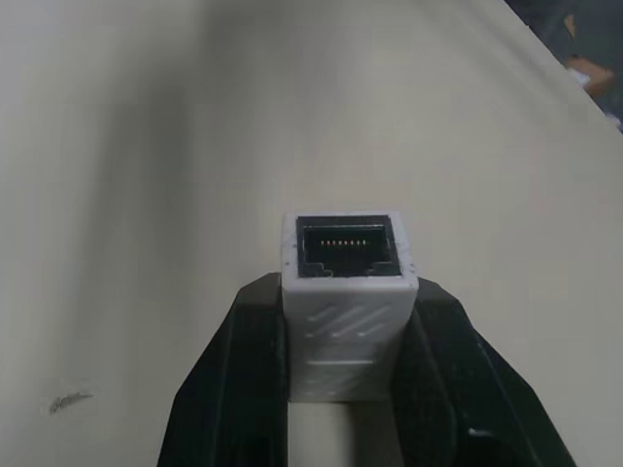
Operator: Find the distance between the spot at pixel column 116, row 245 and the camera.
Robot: Around 0.118 meters.
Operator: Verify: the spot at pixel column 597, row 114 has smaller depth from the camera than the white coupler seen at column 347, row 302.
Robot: no
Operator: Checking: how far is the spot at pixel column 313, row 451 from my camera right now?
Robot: That's 0.088 meters.
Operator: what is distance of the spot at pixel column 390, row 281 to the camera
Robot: Looks like 0.072 meters.
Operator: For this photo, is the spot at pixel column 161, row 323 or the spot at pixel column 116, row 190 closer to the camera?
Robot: The spot at pixel column 161, row 323, I think.
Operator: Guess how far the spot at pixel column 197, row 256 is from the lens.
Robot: It's roughly 0.119 meters from the lens.
